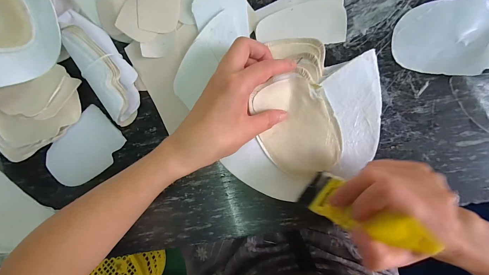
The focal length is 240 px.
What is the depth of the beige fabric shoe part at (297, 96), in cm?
25.3
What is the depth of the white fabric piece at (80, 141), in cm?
30.1
